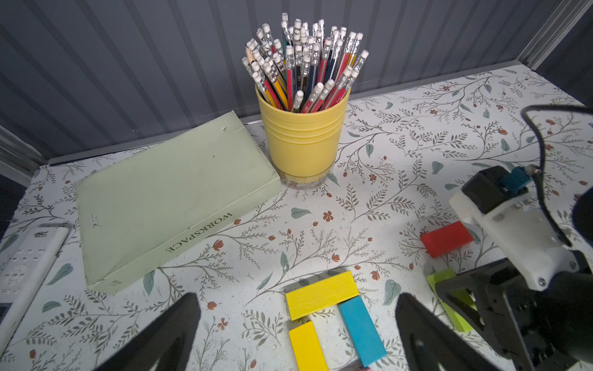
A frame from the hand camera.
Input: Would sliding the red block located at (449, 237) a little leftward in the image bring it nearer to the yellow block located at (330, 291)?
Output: Yes.
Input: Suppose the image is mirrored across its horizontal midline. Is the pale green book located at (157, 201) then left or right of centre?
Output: Left.
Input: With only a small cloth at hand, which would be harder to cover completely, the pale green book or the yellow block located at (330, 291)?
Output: The pale green book.
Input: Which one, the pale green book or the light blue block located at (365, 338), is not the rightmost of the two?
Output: The pale green book.
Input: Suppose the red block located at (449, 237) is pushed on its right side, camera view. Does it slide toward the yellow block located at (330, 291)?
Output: Yes.
